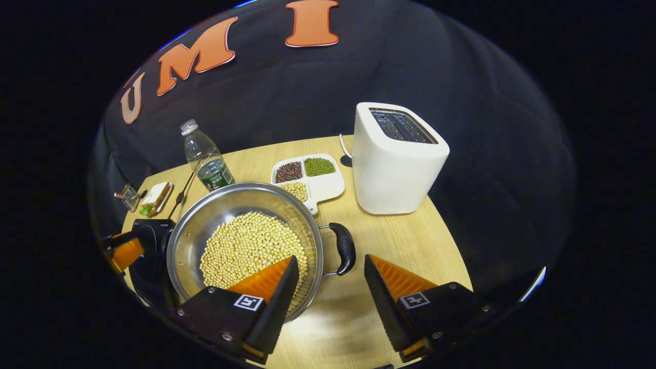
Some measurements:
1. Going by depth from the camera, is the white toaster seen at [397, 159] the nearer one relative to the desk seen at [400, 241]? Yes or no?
yes
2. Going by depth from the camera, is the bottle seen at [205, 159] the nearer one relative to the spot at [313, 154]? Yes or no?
yes
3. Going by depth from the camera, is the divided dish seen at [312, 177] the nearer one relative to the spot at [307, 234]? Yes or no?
no
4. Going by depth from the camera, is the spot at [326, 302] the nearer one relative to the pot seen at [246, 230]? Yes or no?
yes
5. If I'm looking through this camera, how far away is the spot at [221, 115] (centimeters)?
41.0cm
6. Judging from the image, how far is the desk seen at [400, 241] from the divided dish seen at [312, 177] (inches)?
8.4in
